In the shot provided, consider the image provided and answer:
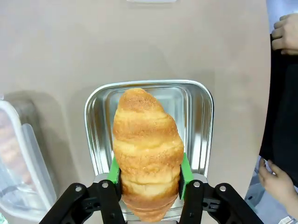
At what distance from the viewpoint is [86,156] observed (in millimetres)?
226

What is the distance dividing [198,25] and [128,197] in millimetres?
205

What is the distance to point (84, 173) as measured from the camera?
0.234m

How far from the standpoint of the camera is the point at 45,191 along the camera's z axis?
17.6cm

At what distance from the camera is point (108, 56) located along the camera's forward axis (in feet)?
0.631

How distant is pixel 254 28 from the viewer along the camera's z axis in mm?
193

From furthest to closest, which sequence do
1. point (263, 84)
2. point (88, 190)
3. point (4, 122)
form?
point (263, 84) → point (4, 122) → point (88, 190)

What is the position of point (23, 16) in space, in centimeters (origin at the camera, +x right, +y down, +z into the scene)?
(-18.0, -14.1, 16.1)

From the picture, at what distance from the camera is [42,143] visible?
212 mm

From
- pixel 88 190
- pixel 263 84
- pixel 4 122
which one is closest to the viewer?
pixel 88 190

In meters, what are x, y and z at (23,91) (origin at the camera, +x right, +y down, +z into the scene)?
(-0.181, -0.034, 0.192)

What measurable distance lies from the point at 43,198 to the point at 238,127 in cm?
29.5

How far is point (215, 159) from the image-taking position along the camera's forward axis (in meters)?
0.246

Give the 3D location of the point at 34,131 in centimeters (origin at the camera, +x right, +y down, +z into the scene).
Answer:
(-15.6, 2.2, 19.2)

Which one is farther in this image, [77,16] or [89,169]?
[89,169]

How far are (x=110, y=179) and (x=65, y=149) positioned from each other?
5.89 inches

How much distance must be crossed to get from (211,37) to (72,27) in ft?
0.586

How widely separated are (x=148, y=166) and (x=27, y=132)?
0.502 feet

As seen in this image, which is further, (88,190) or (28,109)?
(28,109)

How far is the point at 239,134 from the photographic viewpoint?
237 mm

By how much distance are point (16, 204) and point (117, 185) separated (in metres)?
0.254

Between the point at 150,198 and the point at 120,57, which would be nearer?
the point at 150,198

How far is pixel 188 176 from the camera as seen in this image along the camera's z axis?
0.355 feet
